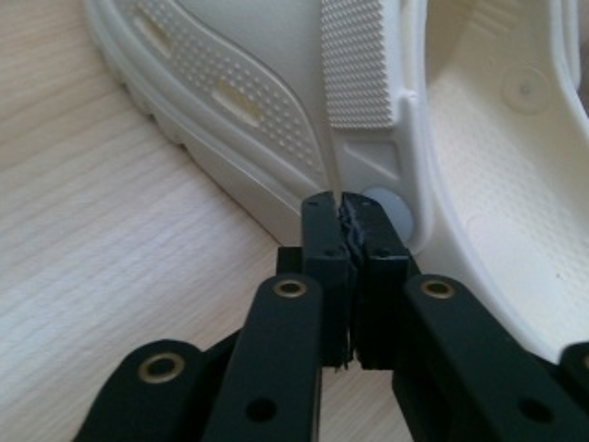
**Question:** The surface at [404, 424] and the surface at [317, 118]: which of them is farther from the lens?
**Answer:** The surface at [404, 424].

**Question:** depth of the clog located at [505, 185]
Report lengths in mm.
**Answer:** 163 mm.

**Question:** Depth to the surface at [133, 81], please. Report lengths in mm.
**Answer:** 143 mm.

